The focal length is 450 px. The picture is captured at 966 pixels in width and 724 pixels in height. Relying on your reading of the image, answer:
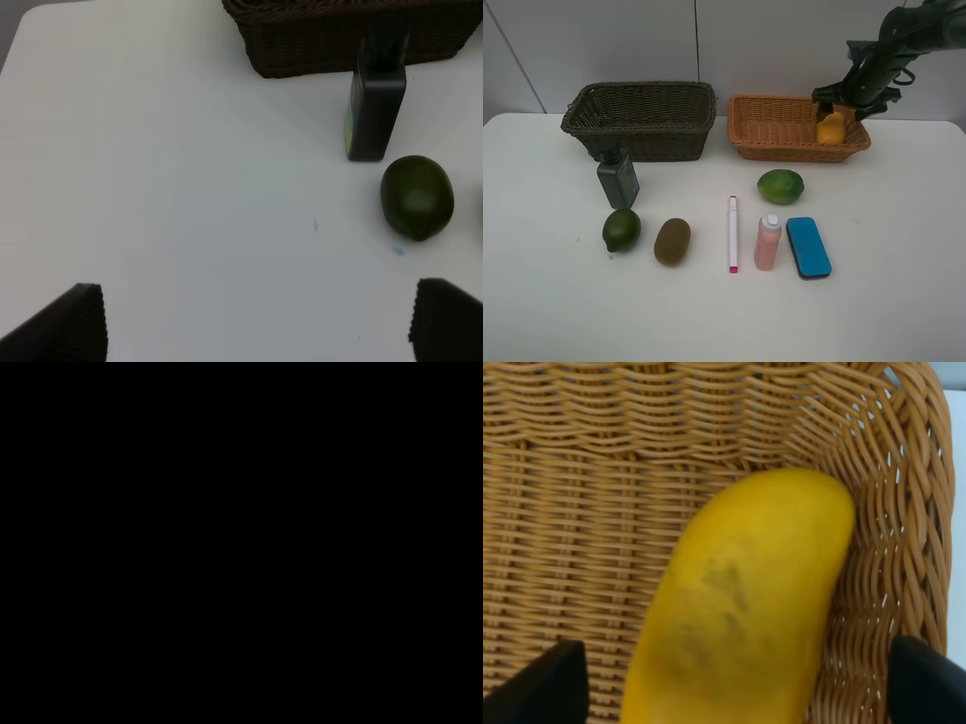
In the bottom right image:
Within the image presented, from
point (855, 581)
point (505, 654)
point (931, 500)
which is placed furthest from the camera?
point (505, 654)

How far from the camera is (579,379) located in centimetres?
16.9

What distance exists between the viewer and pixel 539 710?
3.66 inches

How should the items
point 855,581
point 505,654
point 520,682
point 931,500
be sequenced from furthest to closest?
point 505,654 > point 855,581 > point 931,500 > point 520,682

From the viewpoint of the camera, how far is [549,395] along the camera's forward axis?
17.9 cm

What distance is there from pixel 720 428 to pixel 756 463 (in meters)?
0.03

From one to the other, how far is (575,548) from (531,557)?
0.062 feet

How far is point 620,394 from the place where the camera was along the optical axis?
17.5 centimetres

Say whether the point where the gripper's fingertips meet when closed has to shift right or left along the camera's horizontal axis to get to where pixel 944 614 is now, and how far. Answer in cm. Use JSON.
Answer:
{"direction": "right", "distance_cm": 6.1}

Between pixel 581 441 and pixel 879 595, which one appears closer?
pixel 879 595

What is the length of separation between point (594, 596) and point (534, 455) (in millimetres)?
66

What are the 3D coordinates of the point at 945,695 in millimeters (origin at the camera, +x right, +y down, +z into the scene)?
(44, 30, 91)

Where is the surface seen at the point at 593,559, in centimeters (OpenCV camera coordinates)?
(-5.7, 0.6, 19.7)

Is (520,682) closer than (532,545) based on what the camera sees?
Yes

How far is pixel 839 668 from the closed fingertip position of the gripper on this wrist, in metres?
0.07

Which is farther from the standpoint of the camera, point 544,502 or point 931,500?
point 544,502

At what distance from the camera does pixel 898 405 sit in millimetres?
150

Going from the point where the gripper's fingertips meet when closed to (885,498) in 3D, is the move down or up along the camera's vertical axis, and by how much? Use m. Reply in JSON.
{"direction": "up", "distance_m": 0.047}

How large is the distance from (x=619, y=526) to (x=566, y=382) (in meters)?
0.06

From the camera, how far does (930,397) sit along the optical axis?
143 millimetres

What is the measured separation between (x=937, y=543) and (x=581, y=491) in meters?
0.14

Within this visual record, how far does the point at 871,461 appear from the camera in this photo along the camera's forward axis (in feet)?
0.54

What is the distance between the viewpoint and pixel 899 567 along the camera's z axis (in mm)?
148

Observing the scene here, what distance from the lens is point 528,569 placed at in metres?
0.20

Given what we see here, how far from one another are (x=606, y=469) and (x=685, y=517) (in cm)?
4.1

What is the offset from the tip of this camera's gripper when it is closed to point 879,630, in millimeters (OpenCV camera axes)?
(48, -2, 35)

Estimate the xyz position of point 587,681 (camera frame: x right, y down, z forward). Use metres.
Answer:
(-0.036, 0.036, 0.121)
